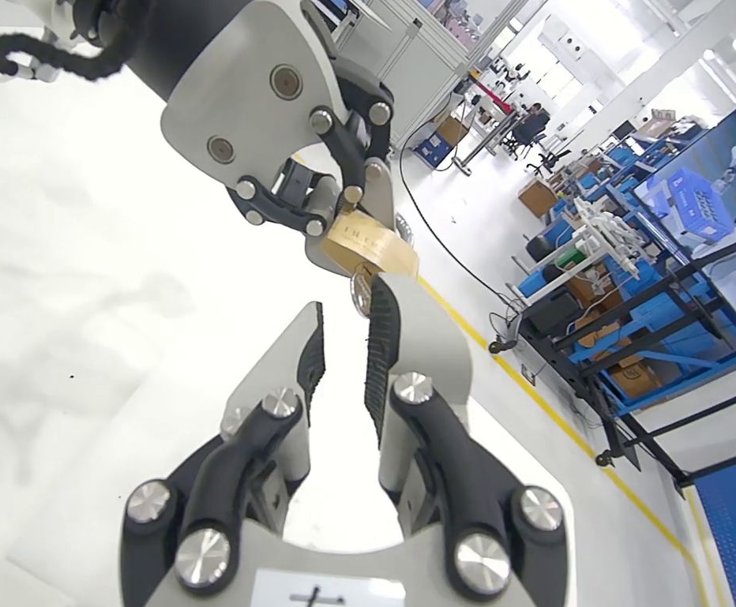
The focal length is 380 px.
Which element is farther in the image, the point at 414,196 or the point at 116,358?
the point at 414,196

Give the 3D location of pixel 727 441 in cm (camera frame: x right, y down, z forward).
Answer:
(255.5, 97.6, 271.3)

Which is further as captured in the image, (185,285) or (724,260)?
(724,260)

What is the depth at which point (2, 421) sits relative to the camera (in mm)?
203

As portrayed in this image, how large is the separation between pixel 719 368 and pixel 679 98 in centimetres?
502.4

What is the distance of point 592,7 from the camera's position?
214.88 inches

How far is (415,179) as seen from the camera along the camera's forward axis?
3555 millimetres

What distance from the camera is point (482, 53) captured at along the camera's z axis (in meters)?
2.852

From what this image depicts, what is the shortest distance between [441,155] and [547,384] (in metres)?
2.771

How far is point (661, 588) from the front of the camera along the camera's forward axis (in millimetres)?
1936

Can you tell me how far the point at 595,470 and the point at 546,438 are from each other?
1.389ft

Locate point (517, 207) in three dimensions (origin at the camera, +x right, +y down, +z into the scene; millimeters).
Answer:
(2301, -1478, 5892)

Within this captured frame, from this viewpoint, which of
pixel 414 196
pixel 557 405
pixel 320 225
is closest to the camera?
pixel 320 225

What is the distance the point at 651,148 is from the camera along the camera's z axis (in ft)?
16.996

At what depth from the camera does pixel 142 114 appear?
0.434 metres

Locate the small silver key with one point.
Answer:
(361, 290)

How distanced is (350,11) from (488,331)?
2.390m

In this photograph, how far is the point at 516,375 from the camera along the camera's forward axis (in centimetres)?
233.8
